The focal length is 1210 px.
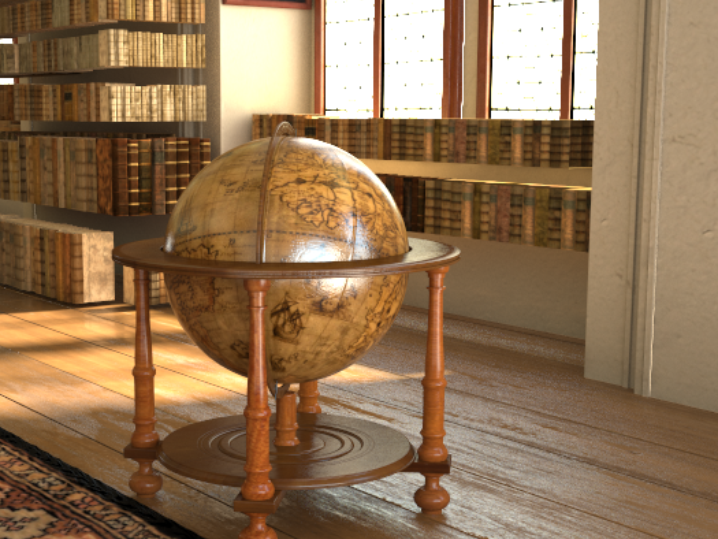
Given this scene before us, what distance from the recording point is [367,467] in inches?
168

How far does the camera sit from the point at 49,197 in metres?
10.2

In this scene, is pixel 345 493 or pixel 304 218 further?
pixel 345 493

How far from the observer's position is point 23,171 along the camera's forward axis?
10.6 m

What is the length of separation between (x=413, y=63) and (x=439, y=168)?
0.83 m

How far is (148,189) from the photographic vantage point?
931 centimetres

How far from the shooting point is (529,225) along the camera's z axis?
753 centimetres

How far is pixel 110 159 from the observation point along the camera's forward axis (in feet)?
30.1

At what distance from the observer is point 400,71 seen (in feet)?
30.6

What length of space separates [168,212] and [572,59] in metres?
3.33

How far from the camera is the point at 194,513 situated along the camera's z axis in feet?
14.6

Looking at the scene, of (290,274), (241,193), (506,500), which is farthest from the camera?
(506,500)

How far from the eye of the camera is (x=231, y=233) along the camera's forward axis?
4070mm

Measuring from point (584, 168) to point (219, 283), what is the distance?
4.43 m

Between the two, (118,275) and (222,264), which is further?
(118,275)

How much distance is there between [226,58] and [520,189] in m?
3.18

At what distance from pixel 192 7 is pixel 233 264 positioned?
234 inches

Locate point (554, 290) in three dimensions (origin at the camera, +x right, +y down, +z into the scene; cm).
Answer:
(131, 15, 828)

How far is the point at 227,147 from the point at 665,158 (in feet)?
14.4

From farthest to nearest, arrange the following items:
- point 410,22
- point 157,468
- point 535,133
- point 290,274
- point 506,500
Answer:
point 410,22 → point 535,133 → point 157,468 → point 506,500 → point 290,274

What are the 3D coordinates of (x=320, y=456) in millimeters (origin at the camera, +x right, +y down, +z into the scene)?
(-140, 680, 4395)

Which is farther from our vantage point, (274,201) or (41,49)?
(41,49)

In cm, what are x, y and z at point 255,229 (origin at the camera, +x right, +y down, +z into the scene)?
(-35, -13, 405)
